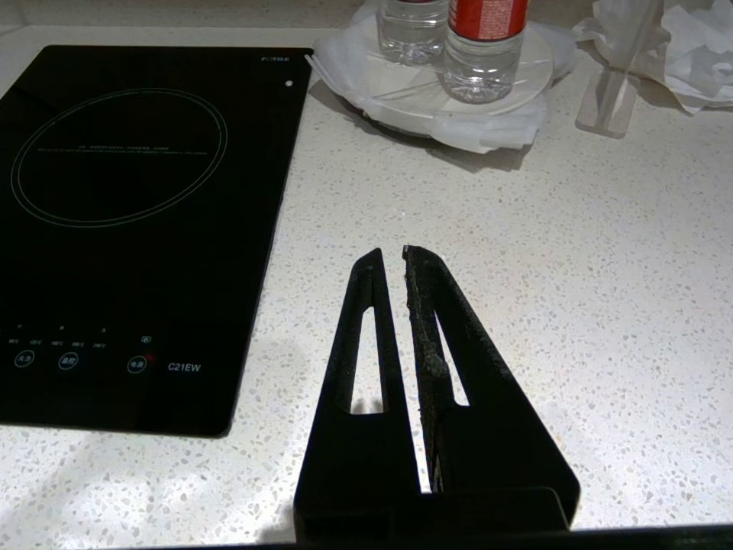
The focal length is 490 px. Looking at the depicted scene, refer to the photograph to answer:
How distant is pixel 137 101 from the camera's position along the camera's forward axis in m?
0.487

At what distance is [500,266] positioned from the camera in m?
0.368

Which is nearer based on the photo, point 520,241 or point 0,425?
point 0,425

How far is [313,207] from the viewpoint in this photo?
0.405 m

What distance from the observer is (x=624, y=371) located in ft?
1.041

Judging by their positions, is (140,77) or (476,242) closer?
(476,242)

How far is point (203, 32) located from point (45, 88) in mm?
178

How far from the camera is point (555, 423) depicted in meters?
0.298

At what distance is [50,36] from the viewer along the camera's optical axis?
571 millimetres

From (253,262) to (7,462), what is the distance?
7.59 inches

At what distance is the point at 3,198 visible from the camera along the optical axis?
41.0cm

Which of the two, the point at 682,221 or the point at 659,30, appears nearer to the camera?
the point at 682,221

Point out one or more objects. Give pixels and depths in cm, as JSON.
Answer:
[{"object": "induction hob", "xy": [79, 230], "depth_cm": 38.7}]

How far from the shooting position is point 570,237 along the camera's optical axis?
1.257 ft

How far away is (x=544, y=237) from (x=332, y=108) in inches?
9.38

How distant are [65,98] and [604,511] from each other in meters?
0.575

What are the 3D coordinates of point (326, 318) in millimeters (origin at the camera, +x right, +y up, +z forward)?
(-28, -30, 342)

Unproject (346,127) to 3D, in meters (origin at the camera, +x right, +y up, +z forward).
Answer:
(-0.019, 0.138, 0.466)
